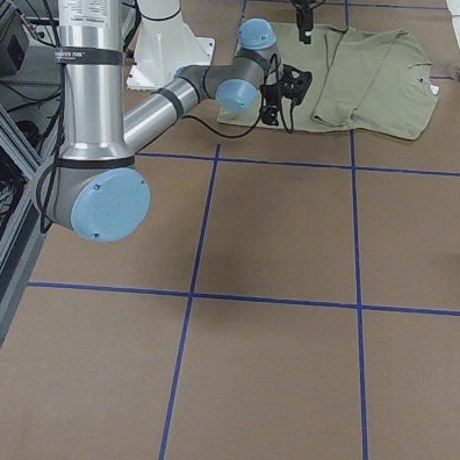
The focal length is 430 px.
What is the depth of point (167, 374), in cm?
92.3
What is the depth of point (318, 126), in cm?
132.0
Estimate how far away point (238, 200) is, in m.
1.170
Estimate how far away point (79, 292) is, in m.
1.024
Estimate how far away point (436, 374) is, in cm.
92.3
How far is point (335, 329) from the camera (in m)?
0.977
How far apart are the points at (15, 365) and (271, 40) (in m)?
0.891
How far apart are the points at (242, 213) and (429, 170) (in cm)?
55.0
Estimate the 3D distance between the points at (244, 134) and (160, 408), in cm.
75.0
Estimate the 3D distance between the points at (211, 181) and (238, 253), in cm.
23.7
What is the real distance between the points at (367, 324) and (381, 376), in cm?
11.1
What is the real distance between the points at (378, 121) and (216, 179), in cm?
52.5
